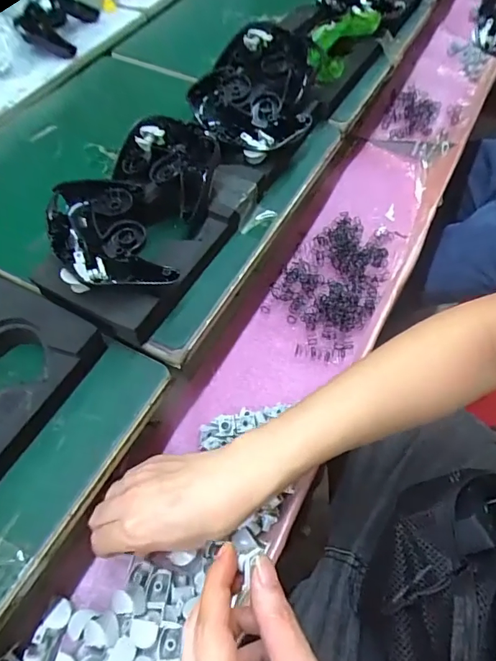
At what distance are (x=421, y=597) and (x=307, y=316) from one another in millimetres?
301

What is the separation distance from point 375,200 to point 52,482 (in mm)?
548

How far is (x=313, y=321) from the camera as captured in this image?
1.798 ft

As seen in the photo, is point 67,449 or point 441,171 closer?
point 67,449

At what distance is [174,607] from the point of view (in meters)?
0.381

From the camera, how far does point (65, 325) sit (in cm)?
39.9

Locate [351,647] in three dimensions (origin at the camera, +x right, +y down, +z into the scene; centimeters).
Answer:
(9.6, 29.5, 42.5)

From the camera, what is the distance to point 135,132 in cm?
52.3

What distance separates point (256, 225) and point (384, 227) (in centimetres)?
23.0

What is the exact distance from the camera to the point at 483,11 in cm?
66.6

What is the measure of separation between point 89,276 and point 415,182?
52.5cm

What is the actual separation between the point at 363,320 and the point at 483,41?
473mm

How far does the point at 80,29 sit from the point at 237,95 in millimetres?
383

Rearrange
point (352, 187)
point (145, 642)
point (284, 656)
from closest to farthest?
point (284, 656) < point (145, 642) < point (352, 187)

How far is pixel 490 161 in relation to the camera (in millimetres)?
954

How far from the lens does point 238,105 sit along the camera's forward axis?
1.768 ft

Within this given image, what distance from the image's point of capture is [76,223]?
0.451 metres

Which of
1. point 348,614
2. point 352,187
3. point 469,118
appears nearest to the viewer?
point 348,614

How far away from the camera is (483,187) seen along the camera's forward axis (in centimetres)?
95.1

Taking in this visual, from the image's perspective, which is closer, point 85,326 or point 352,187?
point 85,326

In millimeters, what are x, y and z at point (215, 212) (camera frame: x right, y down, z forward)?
(-35, -125, 485)

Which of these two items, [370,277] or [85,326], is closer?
[85,326]

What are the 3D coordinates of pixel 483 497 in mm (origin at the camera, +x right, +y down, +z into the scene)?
(214, 152, 415)
